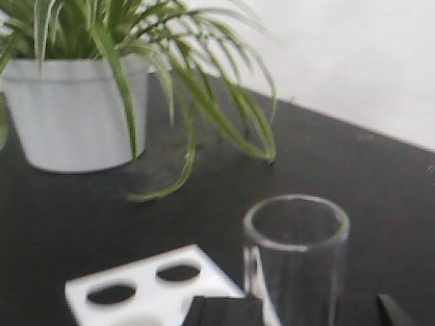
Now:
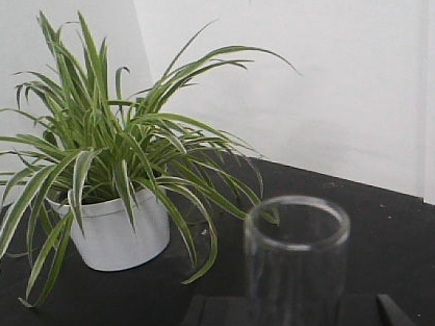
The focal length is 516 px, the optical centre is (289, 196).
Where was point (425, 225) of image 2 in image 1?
out of view
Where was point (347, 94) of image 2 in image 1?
[414, 14]
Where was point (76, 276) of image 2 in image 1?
[4, 167]
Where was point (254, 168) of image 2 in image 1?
[278, 106]
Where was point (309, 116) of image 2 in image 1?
[359, 44]
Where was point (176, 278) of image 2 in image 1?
[126, 193]
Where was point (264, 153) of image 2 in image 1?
[295, 93]
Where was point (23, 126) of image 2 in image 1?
hidden
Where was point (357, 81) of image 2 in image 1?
out of view
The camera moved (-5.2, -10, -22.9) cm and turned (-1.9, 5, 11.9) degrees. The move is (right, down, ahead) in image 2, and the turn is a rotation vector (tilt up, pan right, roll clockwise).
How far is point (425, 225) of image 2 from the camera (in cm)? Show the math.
Same point in image 1: out of view, so can't triangulate
Depth ~ 81.8 cm
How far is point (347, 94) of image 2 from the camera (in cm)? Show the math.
Same point in image 1: (414, 14)
Lens distortion: small
With the camera's turn undone = (414, 14) rotated by (1.9, -5, -11.9) degrees = (327, -20)
Parallax in y = -20 - 94 = -114 px
Pixels from centre = -20 - 196 = -216 px
Depth = (focal length * move down - pixels from centre * move ahead) / parallax = (516 * (-10) - (-216) * (-22.9)) / (-114) = (-5160 - 4946.4) / (-114) = -10106.4 / (-114) = 88.7 cm
